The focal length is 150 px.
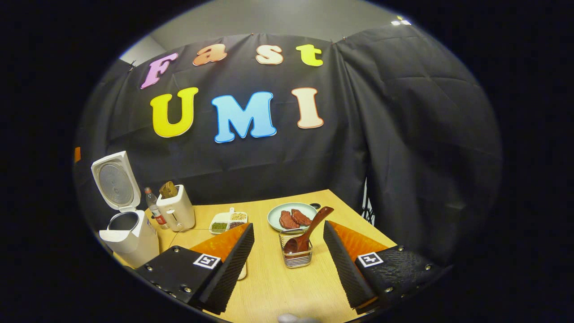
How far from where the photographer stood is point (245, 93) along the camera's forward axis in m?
0.694

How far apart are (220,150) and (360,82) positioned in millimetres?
1026

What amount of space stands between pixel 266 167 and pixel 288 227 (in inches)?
16.47

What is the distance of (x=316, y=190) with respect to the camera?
851 mm

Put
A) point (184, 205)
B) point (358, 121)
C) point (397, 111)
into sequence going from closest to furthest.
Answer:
point (184, 205) < point (397, 111) < point (358, 121)

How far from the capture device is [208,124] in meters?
0.660

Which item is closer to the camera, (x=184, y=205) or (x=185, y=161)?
(x=184, y=205)

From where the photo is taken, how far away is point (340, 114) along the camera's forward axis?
81.7cm

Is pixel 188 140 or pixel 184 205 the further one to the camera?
pixel 188 140

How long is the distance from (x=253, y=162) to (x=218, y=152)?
202mm

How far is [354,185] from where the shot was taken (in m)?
0.861

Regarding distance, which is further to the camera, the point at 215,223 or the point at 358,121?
the point at 358,121

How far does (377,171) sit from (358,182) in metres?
0.164

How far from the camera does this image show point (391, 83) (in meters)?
0.561

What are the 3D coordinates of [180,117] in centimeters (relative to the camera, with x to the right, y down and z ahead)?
(-58.8, -29.3, 58.5)

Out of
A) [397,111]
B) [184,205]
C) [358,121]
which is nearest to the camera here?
[184,205]

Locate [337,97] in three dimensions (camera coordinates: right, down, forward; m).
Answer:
(0.319, -0.493, 0.809)

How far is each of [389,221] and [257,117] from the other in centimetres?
104.0

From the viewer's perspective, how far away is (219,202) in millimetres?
741

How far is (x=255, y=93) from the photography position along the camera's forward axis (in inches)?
27.97

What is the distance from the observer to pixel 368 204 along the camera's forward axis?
0.915 meters

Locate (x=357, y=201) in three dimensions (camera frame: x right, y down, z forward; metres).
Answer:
(0.483, 0.291, 0.890)

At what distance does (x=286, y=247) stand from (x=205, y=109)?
0.794 meters
